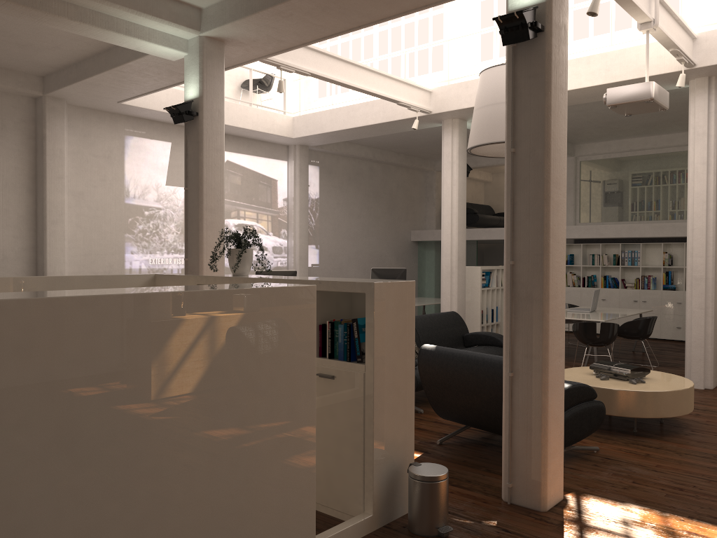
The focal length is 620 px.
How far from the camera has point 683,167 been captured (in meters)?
16.1

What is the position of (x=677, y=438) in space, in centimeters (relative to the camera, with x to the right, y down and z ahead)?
(374, 198, 727)

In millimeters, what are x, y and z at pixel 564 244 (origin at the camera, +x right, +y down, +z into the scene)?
(1770, -207, 5331)

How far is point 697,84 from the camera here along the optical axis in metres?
9.98

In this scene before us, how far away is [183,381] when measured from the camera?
3460 millimetres

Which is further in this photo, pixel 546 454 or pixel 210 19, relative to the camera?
pixel 210 19

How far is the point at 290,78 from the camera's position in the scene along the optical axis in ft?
53.4

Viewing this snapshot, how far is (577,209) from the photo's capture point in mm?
17875

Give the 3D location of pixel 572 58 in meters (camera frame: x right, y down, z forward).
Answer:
(4.03, -3.97, 11.71)

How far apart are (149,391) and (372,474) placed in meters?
2.12

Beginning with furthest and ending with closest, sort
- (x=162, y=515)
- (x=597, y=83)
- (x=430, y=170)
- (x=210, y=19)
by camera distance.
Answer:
(x=430, y=170) > (x=597, y=83) > (x=210, y=19) > (x=162, y=515)

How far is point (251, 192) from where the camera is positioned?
15329 mm

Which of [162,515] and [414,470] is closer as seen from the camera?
[162,515]

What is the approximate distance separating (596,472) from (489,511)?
61.7 inches

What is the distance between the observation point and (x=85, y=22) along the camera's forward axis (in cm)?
724

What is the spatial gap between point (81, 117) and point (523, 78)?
9.77 metres

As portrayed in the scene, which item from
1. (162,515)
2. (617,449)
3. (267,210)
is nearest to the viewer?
(162,515)

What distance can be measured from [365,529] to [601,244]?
1410 centimetres

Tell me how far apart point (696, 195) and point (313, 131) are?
8256 millimetres

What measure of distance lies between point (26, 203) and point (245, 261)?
23.9 ft

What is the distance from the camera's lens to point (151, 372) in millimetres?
3313

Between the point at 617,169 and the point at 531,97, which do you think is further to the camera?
the point at 617,169

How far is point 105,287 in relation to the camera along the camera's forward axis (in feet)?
20.6
